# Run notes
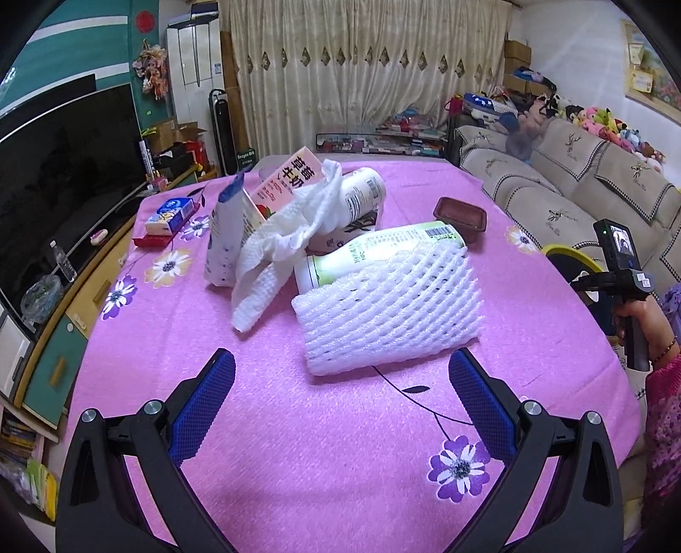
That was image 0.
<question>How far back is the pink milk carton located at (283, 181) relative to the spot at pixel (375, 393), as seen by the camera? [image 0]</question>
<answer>89 mm</answer>
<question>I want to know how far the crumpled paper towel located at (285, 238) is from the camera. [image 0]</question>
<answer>195 mm</answer>
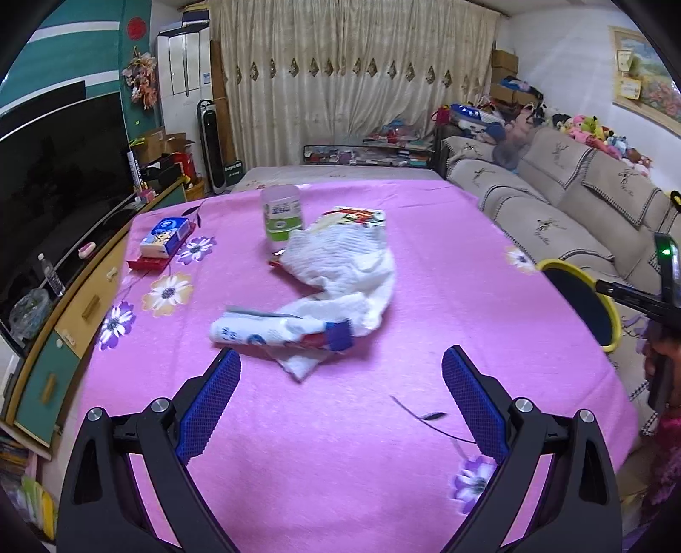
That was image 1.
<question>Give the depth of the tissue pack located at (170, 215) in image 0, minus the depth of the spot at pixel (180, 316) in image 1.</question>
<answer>80 mm</answer>
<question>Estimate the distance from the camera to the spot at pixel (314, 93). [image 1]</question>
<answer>2178 mm</answer>
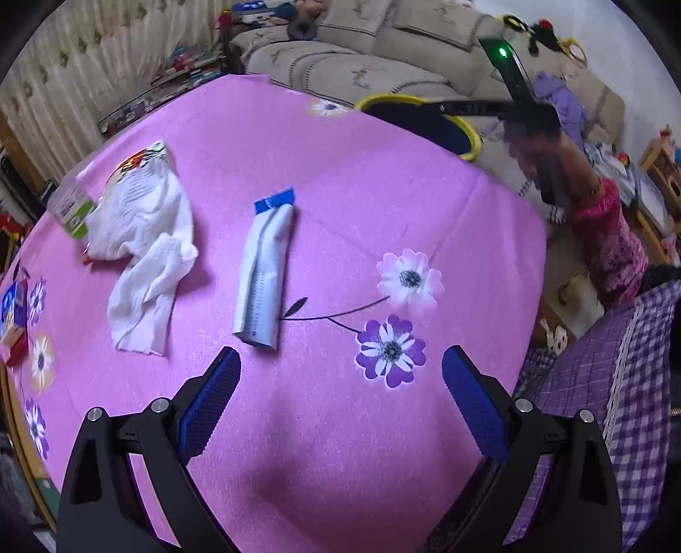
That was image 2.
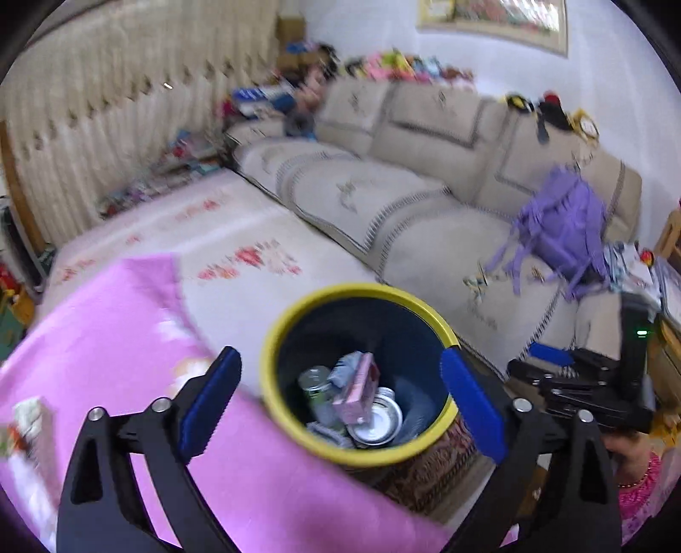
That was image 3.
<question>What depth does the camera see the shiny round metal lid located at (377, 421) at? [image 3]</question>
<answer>349 mm</answer>
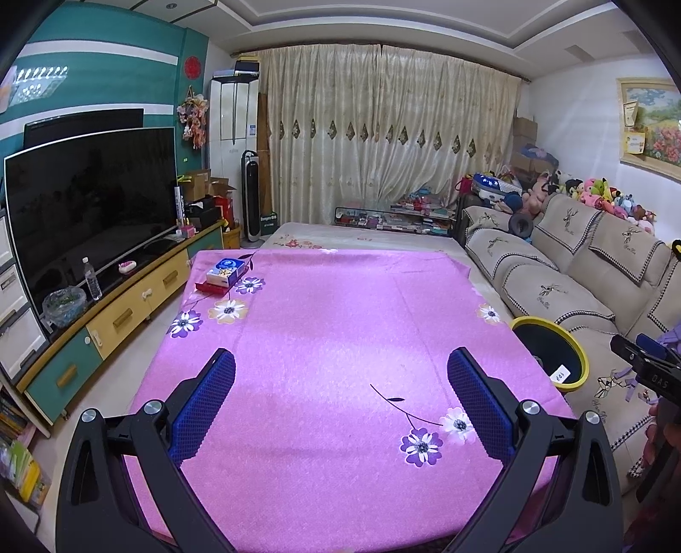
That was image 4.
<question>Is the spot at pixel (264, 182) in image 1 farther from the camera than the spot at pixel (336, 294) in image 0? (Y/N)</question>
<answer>Y</answer>
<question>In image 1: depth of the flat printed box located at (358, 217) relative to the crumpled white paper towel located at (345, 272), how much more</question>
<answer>53 mm</answer>
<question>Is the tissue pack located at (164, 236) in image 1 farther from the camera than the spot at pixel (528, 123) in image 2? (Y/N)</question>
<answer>Y</answer>
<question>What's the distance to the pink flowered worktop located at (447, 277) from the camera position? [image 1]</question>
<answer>287 mm</answer>
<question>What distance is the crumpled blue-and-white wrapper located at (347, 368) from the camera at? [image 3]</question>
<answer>354 mm</answer>
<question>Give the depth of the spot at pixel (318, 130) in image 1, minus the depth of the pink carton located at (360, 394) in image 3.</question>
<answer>2126 mm</answer>
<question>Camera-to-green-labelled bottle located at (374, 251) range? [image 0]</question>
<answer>214 mm</answer>
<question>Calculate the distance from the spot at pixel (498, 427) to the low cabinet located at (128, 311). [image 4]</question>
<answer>1641 mm</answer>
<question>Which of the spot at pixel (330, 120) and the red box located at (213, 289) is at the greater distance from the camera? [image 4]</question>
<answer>The spot at pixel (330, 120)</answer>
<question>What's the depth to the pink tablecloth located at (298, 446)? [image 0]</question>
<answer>140 mm</answer>
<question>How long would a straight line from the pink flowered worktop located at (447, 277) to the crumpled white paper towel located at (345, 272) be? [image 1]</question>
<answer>133 mm</answer>
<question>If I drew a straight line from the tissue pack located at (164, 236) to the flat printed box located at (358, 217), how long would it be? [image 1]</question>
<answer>262 mm</answer>
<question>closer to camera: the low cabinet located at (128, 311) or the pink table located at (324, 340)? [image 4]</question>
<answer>The pink table</answer>
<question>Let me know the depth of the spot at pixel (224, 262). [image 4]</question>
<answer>499 mm</answer>
